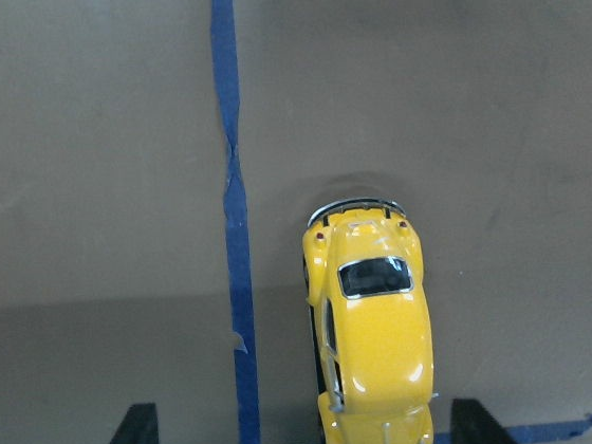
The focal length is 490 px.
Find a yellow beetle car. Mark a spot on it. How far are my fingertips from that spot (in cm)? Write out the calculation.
Where the fingertips would meet: at (300, 413), depth ≈ 16.0 cm
Yellow beetle car: at (364, 269), depth ≈ 18.6 cm
Forward = object depth − fingertip depth = 18.6 − 16.0 = 2.6 cm
Right of the fingertips ≈ 2.6 cm
Down from the fingertips ≈ -4.5 cm
Distance = √(forward² + right² + down²) = √(2.6² + 2.6² + (-4.5)²) = 5.8 cm
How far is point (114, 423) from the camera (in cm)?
22.9
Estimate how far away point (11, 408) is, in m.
0.23
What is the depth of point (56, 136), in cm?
20.5
